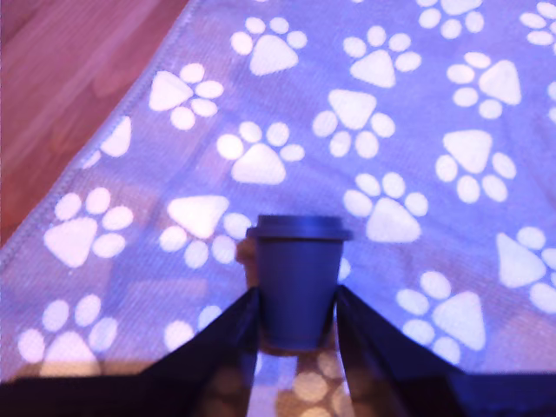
The picture puts the counter seen at column 60, row 79 at a depth of 17.5 centimetres.
The picture puts the coffee capsule seen at column 298, row 278 at a depth of 11.8 centimetres.
The picture puts the spot at pixel column 249, row 165 at a depth of 15.8 centimetres.
The picture puts the spot at pixel column 363, row 340 at a depth of 9.1 centimetres.
The picture puts the spot at pixel column 148, row 64 at a depth of 17.4 centimetres.
The picture puts the spot at pixel column 258, row 91 at a depth of 16.8 centimetres.
The depth of the spot at pixel column 331, row 361 is 13.6 centimetres.
Along the camera's viewing axis, the spot at pixel column 493, row 371 is 13.4 centimetres out.
